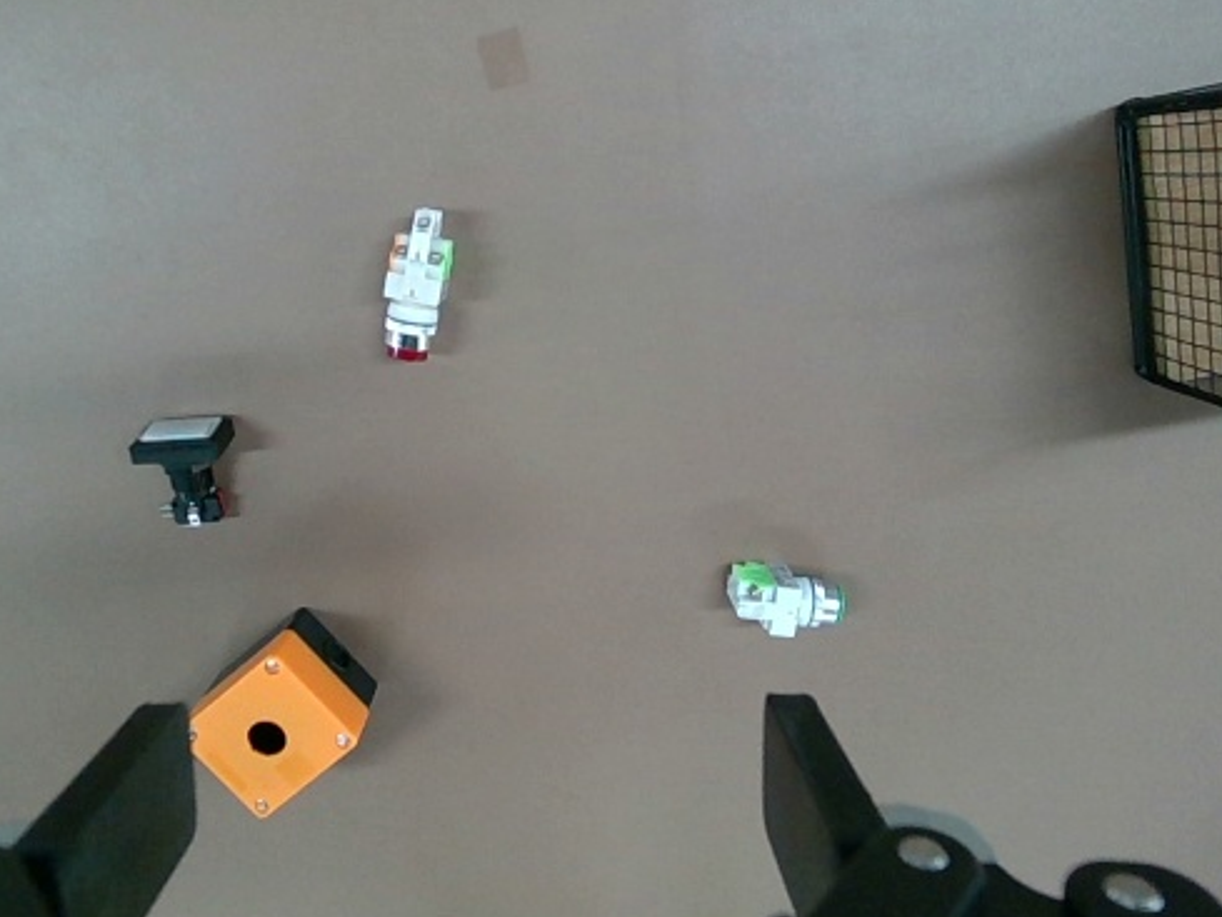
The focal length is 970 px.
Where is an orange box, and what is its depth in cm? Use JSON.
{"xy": [283, 713], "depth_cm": 52.7}
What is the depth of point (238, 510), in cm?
57.5
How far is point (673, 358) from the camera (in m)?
0.55
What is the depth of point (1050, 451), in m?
0.56
